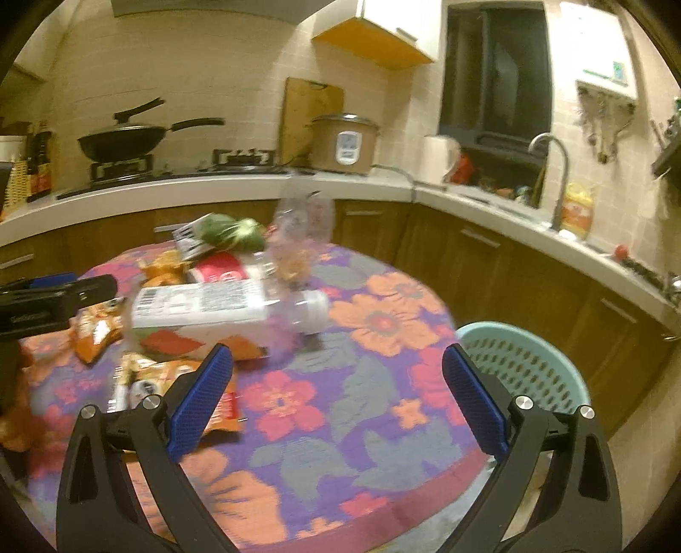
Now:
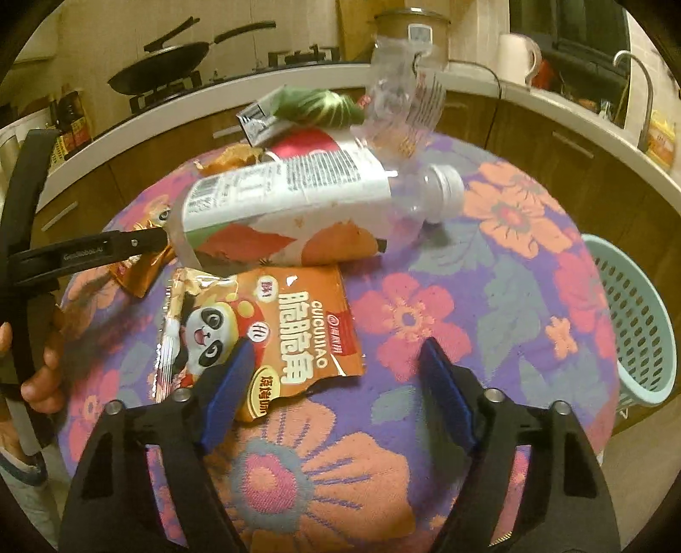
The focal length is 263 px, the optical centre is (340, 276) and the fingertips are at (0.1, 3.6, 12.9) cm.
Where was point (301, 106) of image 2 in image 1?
[220, 235]
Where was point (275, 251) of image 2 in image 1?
[191, 350]
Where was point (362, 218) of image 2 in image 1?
[247, 334]
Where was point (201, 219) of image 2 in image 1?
[144, 321]
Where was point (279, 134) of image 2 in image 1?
[203, 254]
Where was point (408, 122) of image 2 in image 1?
[303, 247]
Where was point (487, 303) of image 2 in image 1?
[343, 392]
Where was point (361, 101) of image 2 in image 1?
[270, 227]
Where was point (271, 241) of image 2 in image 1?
[188, 343]
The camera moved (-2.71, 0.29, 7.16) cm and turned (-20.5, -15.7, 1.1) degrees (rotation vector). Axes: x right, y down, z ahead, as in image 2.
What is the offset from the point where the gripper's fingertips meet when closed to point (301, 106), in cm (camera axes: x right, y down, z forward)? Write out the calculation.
In image 1: (220, 235)
Lens distortion: too large to triangulate
Depth by eye ≈ 17.6 cm
Right of the camera ≈ -3.1 cm
Down from the camera ≈ -13.5 cm
From the fingertips = (right, down, depth) − fingertips = (-3.1, -13.5, 17.6) − (0.1, 3.6, 12.9) = (-3.2, -17.1, 4.7) cm
Between the fingers? no
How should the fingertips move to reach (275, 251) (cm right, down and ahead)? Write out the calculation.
In image 1: (191, 350)
Lens distortion: too large to triangulate
Depth by eye ≈ 13.8 cm
Right of the camera = (x − centre x) × depth / focal length = (275 − 340) × 13.8 / 263 = -3.4 cm
Down from the camera = (y − centre y) × depth / focal length = (251 − 276) × 13.8 / 263 = -1.3 cm
From the fingertips = (right, down, depth) − fingertips = (-3.4, -1.3, 13.8) − (0.1, 3.6, 12.9) = (-3.5, -4.9, 0.9) cm
Between the fingers? no
